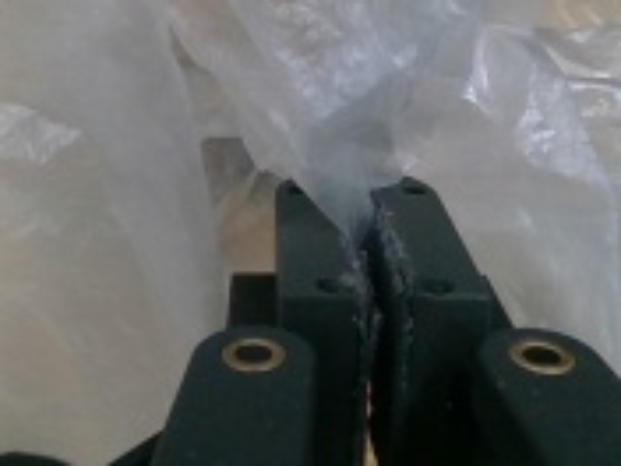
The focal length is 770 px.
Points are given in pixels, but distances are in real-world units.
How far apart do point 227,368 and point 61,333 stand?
18.0 centimetres

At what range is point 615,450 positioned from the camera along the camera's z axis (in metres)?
0.063

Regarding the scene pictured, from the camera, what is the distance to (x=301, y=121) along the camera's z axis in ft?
0.396

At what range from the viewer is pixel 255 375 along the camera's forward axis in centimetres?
7.1

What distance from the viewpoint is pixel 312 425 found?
0.066 metres

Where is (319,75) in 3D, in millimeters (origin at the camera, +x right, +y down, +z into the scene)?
(1, -26, 125)

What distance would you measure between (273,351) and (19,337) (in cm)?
18.6

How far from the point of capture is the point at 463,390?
3.23 inches

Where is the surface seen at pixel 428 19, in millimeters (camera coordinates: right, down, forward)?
(22, -41, 145)

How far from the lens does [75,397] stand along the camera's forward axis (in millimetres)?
233

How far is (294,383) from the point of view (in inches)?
2.75

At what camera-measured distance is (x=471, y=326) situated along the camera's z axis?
0.081m

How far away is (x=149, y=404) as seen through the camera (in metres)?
0.230

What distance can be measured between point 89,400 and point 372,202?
0.503ft

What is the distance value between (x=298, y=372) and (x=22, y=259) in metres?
0.191

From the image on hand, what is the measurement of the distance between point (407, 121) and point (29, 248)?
148 millimetres

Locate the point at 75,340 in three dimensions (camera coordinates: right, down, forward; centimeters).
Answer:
(-7.3, 3.3, 23.7)

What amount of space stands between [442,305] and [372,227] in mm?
25
